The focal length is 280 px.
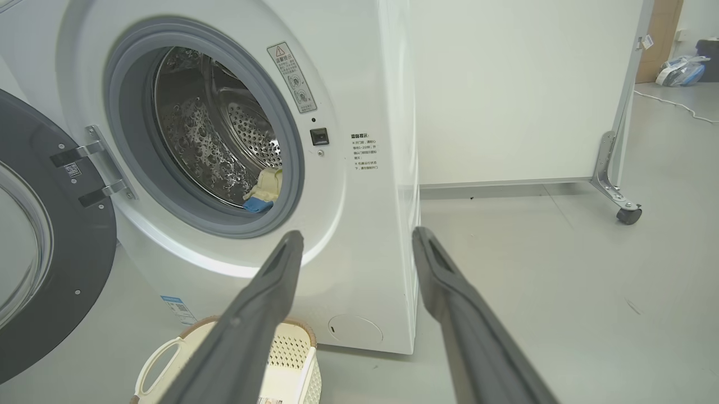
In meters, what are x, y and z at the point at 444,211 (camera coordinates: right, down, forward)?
(0.324, 0.040, 1.015)

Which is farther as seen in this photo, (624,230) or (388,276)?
(624,230)

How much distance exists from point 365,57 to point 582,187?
1110 millimetres

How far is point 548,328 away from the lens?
0.57 metres

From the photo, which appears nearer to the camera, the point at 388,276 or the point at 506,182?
the point at 388,276

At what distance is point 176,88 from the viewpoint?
57.8cm

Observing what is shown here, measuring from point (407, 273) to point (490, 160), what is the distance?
2.351ft

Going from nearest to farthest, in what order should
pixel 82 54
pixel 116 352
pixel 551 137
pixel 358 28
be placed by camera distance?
pixel 358 28 < pixel 82 54 < pixel 116 352 < pixel 551 137

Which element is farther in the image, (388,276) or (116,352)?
(116,352)

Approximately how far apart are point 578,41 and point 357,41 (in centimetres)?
84.4

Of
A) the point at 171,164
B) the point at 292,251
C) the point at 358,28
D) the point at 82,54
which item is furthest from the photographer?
the point at 171,164

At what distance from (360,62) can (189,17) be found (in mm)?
215

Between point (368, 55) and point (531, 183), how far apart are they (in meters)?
0.96

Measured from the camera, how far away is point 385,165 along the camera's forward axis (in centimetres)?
33.7

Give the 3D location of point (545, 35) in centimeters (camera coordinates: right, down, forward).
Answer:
(53.6, -46.7, 76.0)

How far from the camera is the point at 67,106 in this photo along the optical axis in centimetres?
41.7

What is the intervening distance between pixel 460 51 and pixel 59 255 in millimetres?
1022

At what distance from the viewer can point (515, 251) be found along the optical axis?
777mm

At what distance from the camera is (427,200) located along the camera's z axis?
43.27 inches

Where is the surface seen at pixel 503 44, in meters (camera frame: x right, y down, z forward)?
(0.427, -0.455, 0.789)

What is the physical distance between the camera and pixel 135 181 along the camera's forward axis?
48.4 cm

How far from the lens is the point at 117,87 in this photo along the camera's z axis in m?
0.39

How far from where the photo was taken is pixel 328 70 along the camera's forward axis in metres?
0.29
